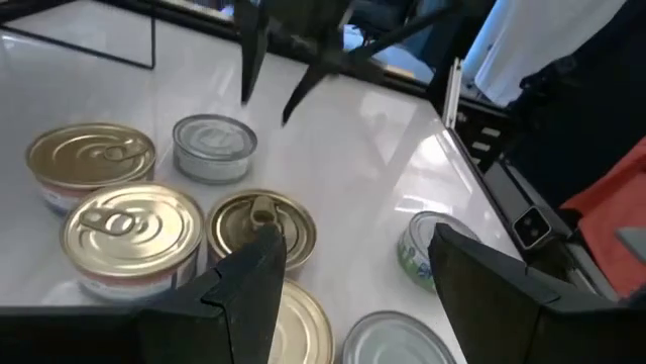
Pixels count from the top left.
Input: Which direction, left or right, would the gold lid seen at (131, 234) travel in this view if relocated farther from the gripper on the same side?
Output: left
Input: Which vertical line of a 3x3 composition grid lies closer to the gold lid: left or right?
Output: left
